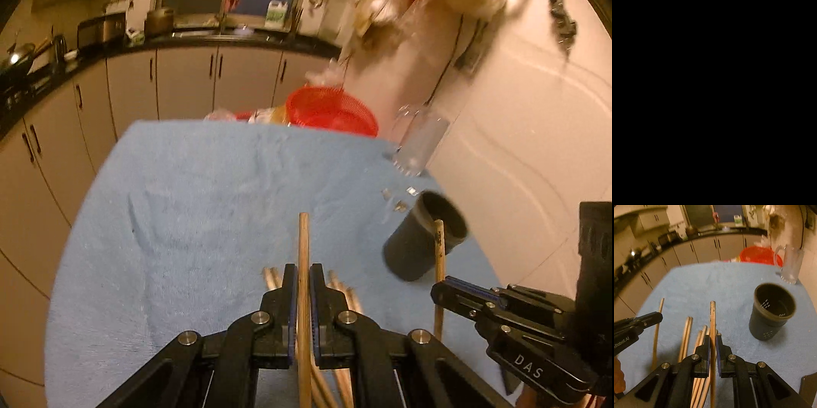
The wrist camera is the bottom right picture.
What's the 3D distance the red basket at column 760, row 255 to the blue cloth at column 728, row 286?
Around 65.2 cm
How far is the blue cloth at column 728, row 286 from where the picture was taken?
Around 31.9 cm
Quick one: depth of the red basket at column 760, row 255?
Around 70.1 cm
Please estimate how far pixel column 672, row 324 lies from pixel column 665, row 289.
Around 21.0 cm
Which lies at the greater depth: pixel column 650, row 305 or pixel column 672, row 324?
Pixel column 650, row 305
Who's farther from the camera here, pixel column 665, row 289 or pixel column 695, row 358?
Pixel column 665, row 289
Which sits further from the lens, pixel column 644, row 257 or pixel column 675, row 330?
Pixel column 644, row 257
Quick sanity check: pixel column 664, row 367 more than 3 cm out from the camera? Write 1 for yes and 0 for no.
1
